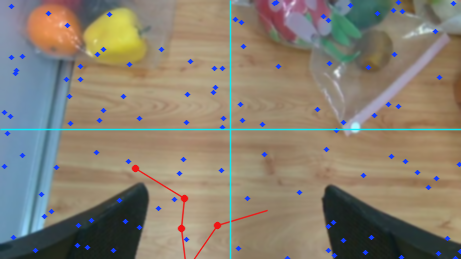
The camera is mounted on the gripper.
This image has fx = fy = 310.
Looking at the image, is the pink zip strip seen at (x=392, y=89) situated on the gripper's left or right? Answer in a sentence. Aligning the TCP with the pink zip strip seen at (x=392, y=89) requires a shift to the right.
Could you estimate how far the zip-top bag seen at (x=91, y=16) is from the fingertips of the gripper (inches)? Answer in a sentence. Right now, the zip-top bag seen at (x=91, y=16) is 17.0 inches from the gripper tips.
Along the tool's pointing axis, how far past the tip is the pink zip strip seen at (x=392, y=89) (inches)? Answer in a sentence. The along-axis distance from the fingertips to the pink zip strip seen at (x=392, y=89) works out to 11.5 inches.
